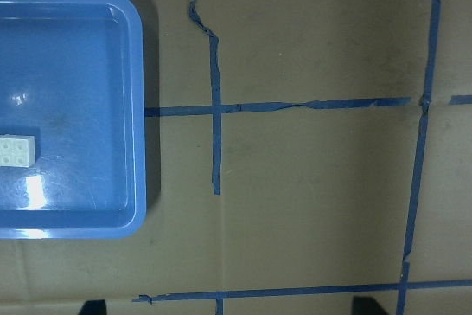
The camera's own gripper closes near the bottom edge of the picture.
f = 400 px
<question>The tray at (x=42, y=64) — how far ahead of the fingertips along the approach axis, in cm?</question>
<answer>Estimated 29.1 cm.</answer>
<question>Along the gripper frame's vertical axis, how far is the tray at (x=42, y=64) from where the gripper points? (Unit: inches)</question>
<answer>The gripper should go 5.2 in up.</answer>
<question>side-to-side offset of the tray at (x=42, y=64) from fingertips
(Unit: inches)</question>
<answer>For the tray at (x=42, y=64): 7.1 in left.</answer>
